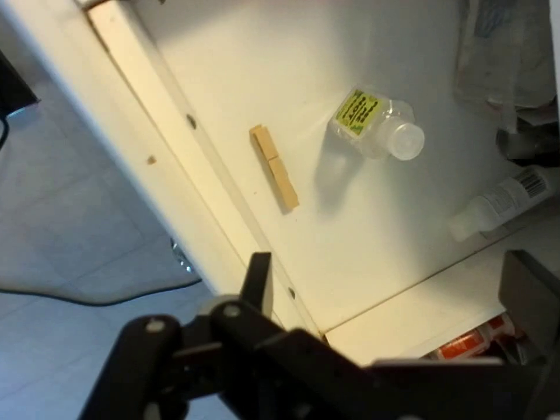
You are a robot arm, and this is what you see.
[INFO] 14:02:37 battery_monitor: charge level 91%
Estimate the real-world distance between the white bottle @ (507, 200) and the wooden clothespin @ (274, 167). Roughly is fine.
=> 223 mm
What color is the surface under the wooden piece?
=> White
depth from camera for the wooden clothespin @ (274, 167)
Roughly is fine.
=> Close to 343 mm.
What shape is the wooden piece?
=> It is long, thin and straight.
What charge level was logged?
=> 91%
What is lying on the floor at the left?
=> A black cable
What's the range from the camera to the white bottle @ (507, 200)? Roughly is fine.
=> Approximately 387 mm.
